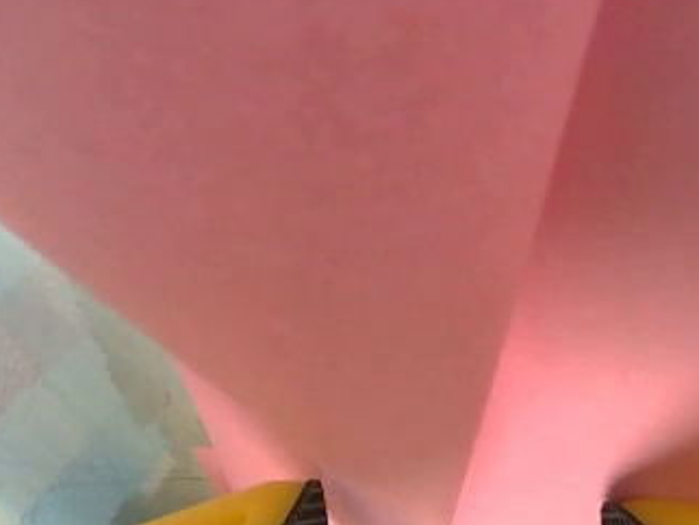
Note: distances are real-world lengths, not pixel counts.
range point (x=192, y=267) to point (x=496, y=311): 36 millimeters
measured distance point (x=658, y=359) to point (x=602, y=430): 12 millimeters
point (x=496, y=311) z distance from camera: 78 millimeters
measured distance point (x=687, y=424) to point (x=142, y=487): 99 millimeters
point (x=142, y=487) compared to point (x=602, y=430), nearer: point (x=602, y=430)
